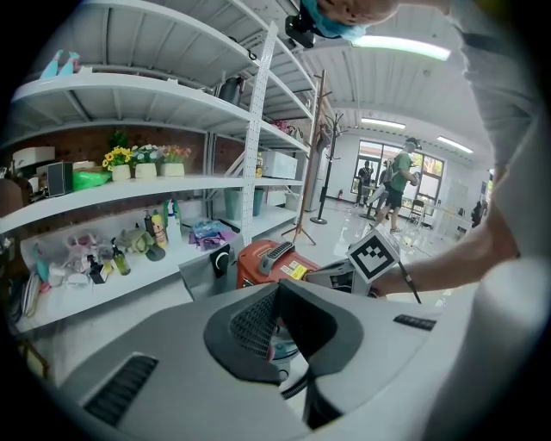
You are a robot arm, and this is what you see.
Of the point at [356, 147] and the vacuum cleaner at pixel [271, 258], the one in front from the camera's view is the vacuum cleaner at pixel [271, 258].
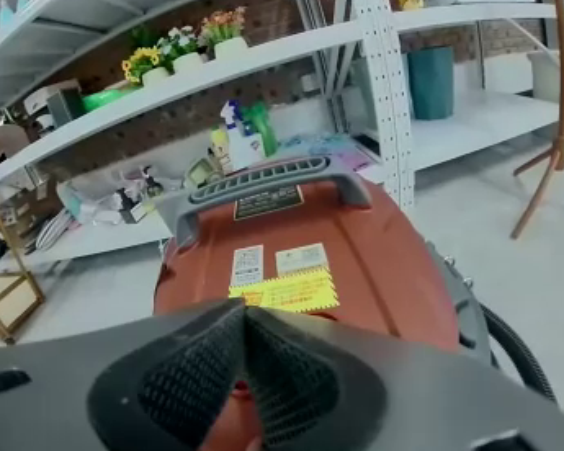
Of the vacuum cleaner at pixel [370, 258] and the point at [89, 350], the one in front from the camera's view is the point at [89, 350].
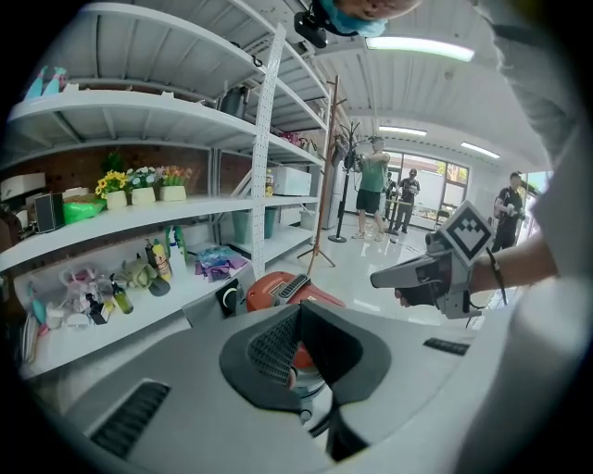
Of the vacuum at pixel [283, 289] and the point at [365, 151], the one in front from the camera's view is the vacuum at pixel [283, 289].
